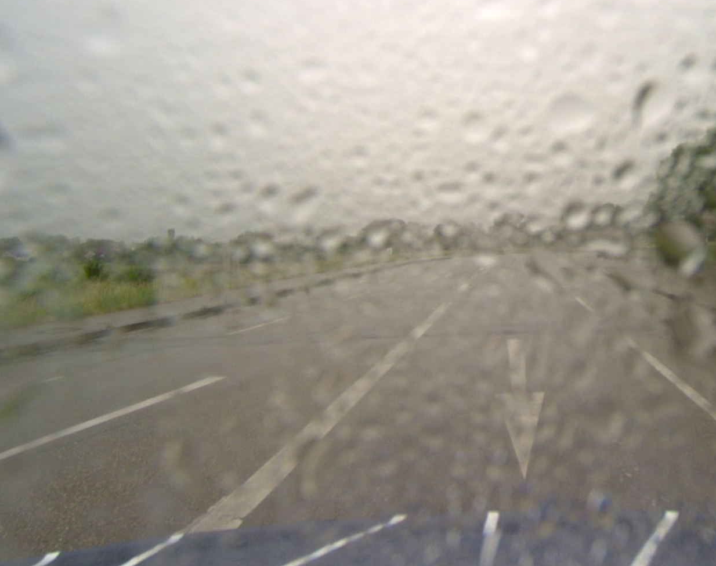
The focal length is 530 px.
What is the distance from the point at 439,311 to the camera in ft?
42.3

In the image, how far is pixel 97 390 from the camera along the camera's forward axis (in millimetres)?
8117

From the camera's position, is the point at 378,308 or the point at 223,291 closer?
the point at 378,308

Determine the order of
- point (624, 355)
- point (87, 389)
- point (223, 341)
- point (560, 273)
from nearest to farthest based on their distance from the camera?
point (624, 355) < point (87, 389) < point (223, 341) < point (560, 273)

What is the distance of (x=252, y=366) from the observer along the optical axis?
8.62m

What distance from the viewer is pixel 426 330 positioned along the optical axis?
34.1ft

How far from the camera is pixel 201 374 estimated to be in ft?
28.1

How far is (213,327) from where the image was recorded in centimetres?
1366

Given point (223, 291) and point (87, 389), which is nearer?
point (87, 389)

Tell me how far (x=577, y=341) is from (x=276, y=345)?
5.26 metres

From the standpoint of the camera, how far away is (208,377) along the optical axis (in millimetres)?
8241

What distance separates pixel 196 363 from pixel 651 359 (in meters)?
6.93

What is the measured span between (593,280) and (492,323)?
1064 cm

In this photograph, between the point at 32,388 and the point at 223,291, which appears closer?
the point at 32,388

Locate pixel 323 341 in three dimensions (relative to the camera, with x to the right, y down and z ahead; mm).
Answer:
(-473, 1037, 10091)

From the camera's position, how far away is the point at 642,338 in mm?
7770

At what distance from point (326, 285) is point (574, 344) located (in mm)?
17023

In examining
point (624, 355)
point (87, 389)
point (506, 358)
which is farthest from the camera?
point (87, 389)

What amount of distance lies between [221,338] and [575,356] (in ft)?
24.4

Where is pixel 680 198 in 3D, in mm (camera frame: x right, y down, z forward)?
(31485, -8103, 45244)

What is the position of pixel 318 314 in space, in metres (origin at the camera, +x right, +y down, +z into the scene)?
(-0.79, 0.79, 14.37)

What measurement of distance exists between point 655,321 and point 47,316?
46.2 ft

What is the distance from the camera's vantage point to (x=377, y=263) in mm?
39789
